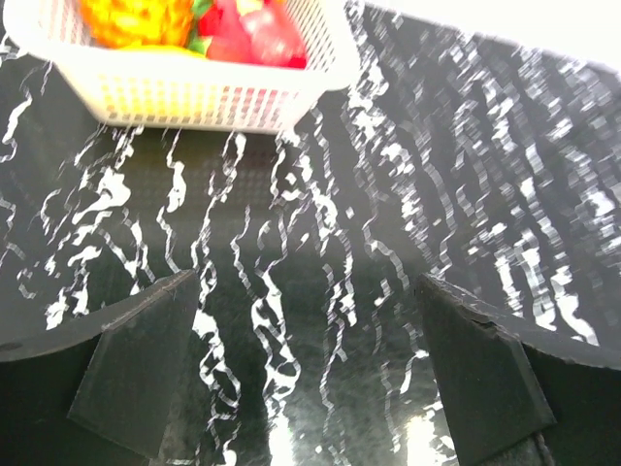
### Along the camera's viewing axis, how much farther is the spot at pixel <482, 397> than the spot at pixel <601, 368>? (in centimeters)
3.3 centimeters

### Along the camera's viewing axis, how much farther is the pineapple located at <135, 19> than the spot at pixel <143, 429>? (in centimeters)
22.2 centimeters

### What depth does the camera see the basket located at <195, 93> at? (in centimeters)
31.1 centimeters

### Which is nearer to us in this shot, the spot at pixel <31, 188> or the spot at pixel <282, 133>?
the spot at pixel <31, 188>

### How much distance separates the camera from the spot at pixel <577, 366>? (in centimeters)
6.4 centimeters

